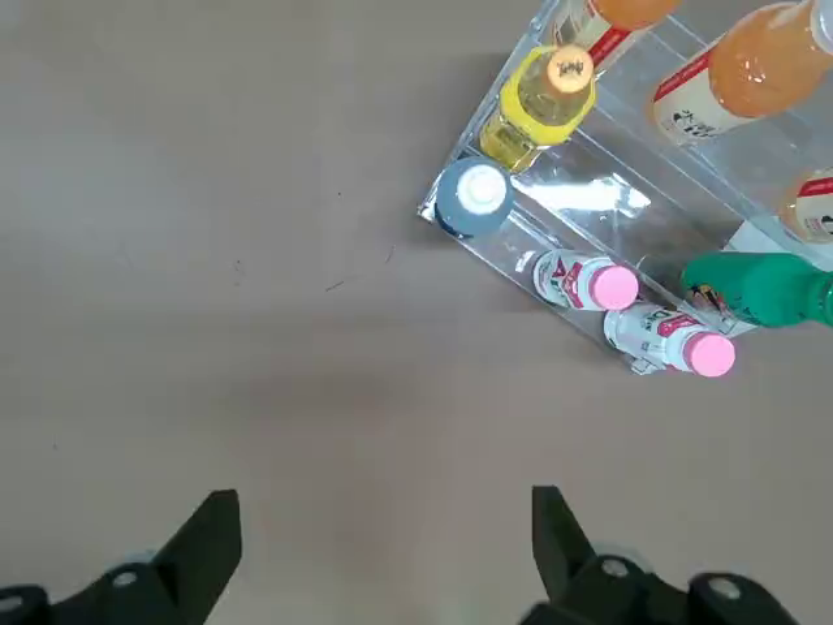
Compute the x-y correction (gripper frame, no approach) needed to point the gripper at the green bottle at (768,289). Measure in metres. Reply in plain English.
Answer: To center the green bottle at (768,289) on the tool axis, the gripper moves 0.296 m to the right and 0.045 m up.
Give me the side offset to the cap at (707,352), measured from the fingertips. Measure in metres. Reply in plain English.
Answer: In the left-right direction, the cap at (707,352) is displaced from the claw by 0.265 m to the right.
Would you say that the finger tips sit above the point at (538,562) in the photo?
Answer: Yes.
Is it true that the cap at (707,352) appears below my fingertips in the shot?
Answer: No.
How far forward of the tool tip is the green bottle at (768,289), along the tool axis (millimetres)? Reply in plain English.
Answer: In the pointing direction, the distance still to close between the jaws and the green bottle at (768,289) is 264 mm.
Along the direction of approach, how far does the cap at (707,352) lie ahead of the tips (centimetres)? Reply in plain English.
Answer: In the pointing direction, the distance still to close between the jaws and the cap at (707,352) is 29.2 cm.
